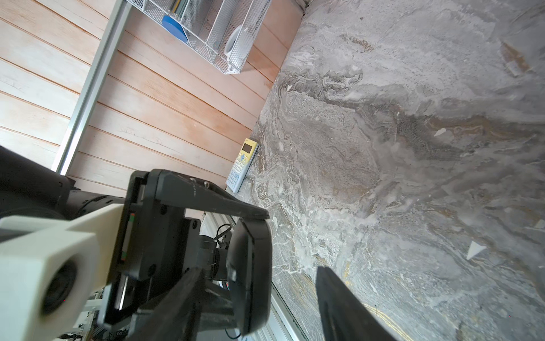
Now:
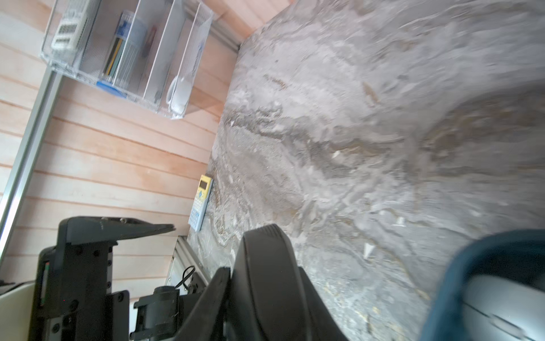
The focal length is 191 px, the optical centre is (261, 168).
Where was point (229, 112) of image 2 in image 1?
[287, 75]
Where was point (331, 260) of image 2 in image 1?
[412, 251]
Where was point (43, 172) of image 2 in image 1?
[104, 104]
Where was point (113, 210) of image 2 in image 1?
[159, 156]
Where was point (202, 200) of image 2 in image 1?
[245, 163]
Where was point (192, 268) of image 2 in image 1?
[228, 226]
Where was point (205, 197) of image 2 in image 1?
[248, 161]
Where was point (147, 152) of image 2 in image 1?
[197, 104]
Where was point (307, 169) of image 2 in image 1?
[391, 145]
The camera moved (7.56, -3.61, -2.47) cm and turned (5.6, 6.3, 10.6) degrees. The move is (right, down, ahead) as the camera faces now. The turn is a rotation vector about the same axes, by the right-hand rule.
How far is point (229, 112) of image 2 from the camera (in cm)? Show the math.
Same point in image 1: (287, 75)
Lens distortion: small, but non-square pixels can throw off triangulation
Depth ≈ 63.4 cm
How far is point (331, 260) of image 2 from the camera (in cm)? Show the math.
Same point in image 1: (412, 251)
Lens distortion: small, but non-square pixels can throw off triangulation
Depth ≈ 26.5 cm
